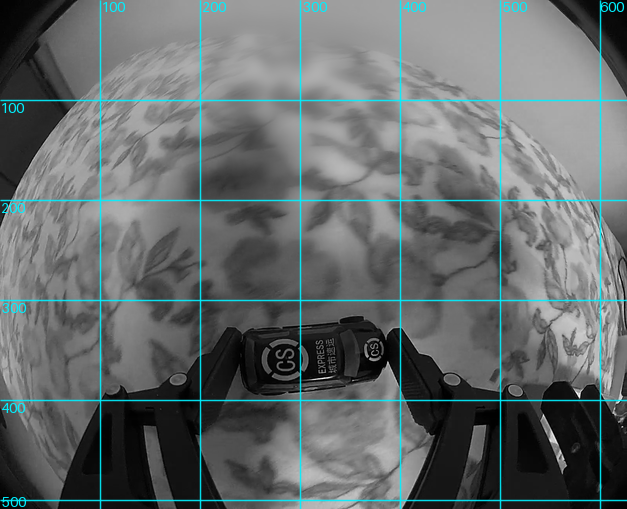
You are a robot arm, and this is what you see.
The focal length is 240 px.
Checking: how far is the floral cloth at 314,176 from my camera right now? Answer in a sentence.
The floral cloth at 314,176 lies at roughly 151 mm from the camera.

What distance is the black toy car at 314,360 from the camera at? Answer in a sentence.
The black toy car at 314,360 has a depth from the camera of 98 mm.

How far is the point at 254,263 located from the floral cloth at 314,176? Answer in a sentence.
The Euclidean distance from the point at 254,263 to the floral cloth at 314,176 measures 69 mm.

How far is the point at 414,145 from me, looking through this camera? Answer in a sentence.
Seen from the camera, the point at 414,145 lies at a depth of 165 mm.

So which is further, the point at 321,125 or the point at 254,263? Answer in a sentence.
Ranking the point at 321,125 and the point at 254,263 by depth, the farther comes out as the point at 321,125.

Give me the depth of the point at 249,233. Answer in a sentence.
The z-distance from the camera to the point at 249,233 is 141 mm.

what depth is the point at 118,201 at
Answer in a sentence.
The camera sees the point at 118,201 at a depth of 146 mm.

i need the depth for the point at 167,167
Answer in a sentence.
From the lens, the point at 167,167 is about 157 mm away.

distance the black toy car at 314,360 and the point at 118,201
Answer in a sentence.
The actual distance between the black toy car at 314,360 and the point at 118,201 is close to 194 mm.

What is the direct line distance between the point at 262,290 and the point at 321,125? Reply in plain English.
Straight-line distance, the point at 262,290 to the point at 321,125: 136 mm.

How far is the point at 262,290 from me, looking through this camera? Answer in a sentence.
The photo places the point at 262,290 at a depth of 133 mm.

